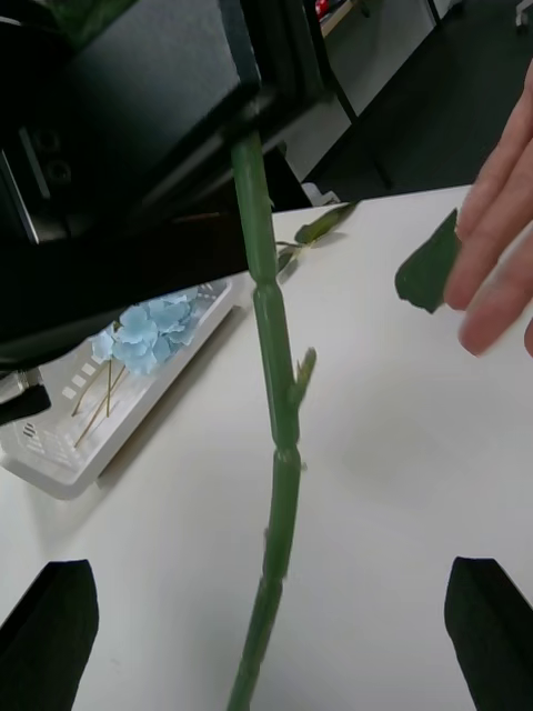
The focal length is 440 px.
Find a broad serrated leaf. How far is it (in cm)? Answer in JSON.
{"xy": [330, 220], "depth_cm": 58.8}
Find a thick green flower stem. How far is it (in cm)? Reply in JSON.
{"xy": [285, 396], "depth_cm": 8.5}
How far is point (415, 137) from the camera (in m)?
2.189
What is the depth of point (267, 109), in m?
0.065
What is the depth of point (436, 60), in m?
2.612
